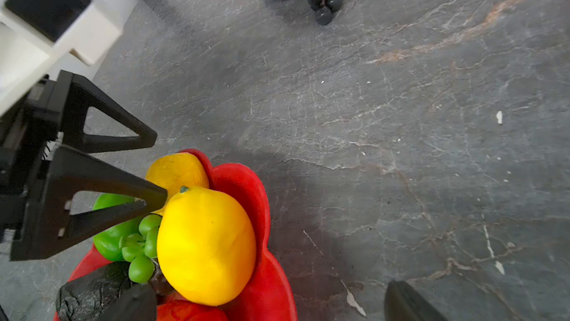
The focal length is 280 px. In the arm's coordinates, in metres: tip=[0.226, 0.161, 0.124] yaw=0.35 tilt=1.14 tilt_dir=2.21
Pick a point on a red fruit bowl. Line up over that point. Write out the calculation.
Red fruit bowl: pixel (262, 312)
Going straight down, the gripper lands at: (361, 314)
Offset right in the image ≈ -0.070 m
Offset up in the image ≈ 0.003 m
Image right, in the arm's axes = (cos(yaw), sin(yaw)) = (cos(0.35), sin(0.35)) = (0.939, 0.343)
Image up, in the arm's axes = (-sin(yaw), cos(yaw)) = (-0.343, 0.939)
Move = offset right × image right + offset up × image up = -0.070 × (0.939, 0.343) + 0.003 × (-0.343, 0.939) = (-0.067, -0.021) m
Goal = tip + move = (0.226, 0.161) + (-0.067, -0.021) = (0.159, 0.140) m
Distance to move = √((-0.067)² + (-0.021)²) = 0.070 m
Already lined up (within 0.02 m)? 0.070 ≥ 0.02, so no
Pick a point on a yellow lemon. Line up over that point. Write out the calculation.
Yellow lemon: pixel (207, 236)
Going straight down, the gripper lands at: (361, 314)
Offset right in the image ≈ -0.075 m
Offset up in the image ≈ 0.041 m
Image right, in the arm's axes = (cos(yaw), sin(yaw)) = (cos(0.35), sin(0.35)) = (0.939, 0.343)
Image up, in the arm's axes = (-sin(yaw), cos(yaw)) = (-0.343, 0.939)
Move = offset right × image right + offset up × image up = -0.075 × (0.939, 0.343) + 0.041 × (-0.343, 0.939) = (-0.084, 0.013) m
Goal = tip + move = (0.226, 0.161) + (-0.084, 0.013) = (0.142, 0.174) m
Distance to move = √((-0.084)² + 0.013²) = 0.085 m
Already lined up (within 0.02 m)? 0.085 ≥ 0.02, so no
